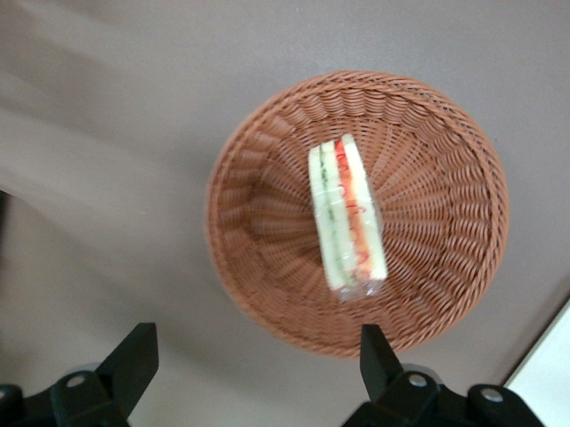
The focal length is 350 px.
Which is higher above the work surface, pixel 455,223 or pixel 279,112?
pixel 279,112
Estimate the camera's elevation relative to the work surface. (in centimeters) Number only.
38.4
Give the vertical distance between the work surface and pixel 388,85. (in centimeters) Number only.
5.6
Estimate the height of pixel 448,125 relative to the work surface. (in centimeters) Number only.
5.8
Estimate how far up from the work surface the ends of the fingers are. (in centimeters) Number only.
24.1
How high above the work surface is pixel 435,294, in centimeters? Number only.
3.5
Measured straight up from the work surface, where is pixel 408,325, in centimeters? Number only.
4.4
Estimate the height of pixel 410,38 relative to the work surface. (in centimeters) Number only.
0.0
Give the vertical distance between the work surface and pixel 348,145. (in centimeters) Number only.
4.4
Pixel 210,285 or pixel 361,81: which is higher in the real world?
pixel 361,81
